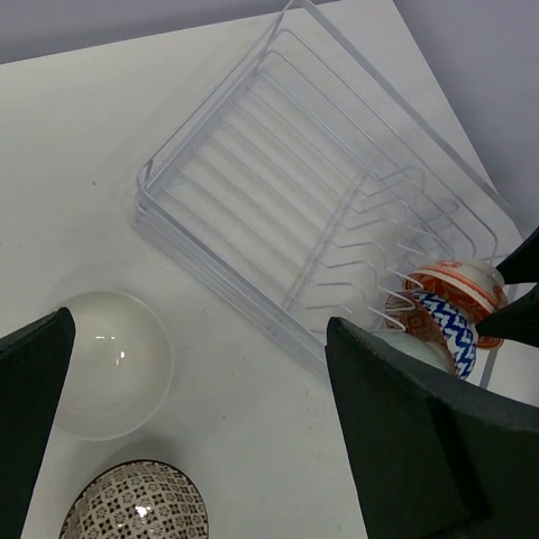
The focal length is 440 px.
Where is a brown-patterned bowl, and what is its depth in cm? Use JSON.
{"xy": [142, 499], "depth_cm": 33.8}
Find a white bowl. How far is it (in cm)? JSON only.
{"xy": [117, 386], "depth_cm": 39.0}
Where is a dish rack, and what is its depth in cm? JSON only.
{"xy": [305, 188], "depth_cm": 55.3}
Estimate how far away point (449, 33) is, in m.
0.710
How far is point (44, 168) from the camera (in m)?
0.427
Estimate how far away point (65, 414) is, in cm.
34.1
